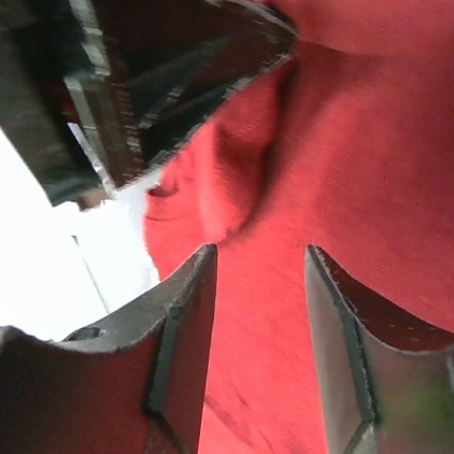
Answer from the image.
Input: Need the left-right offset of the maroon t-shirt at <426, 142> wrt the fingertips. In centimetres, please.
Output: Right by 5.8 cm
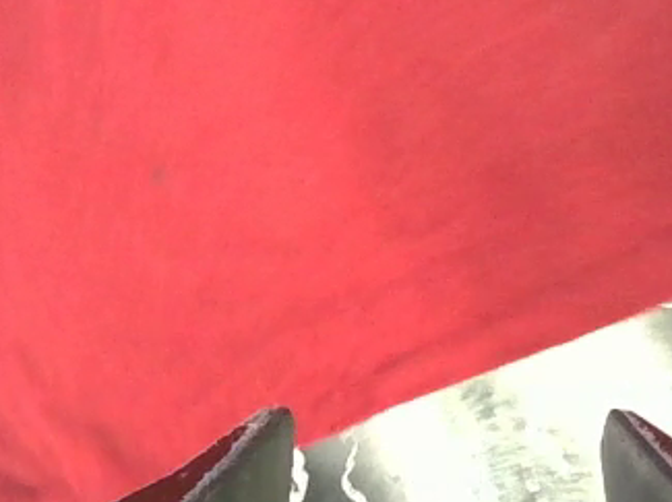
Input: Need the left-right offset of the maroon t-shirt at <187, 127> wrt the fingertips. In centimetres, please.
Output: Left by 9.3 cm
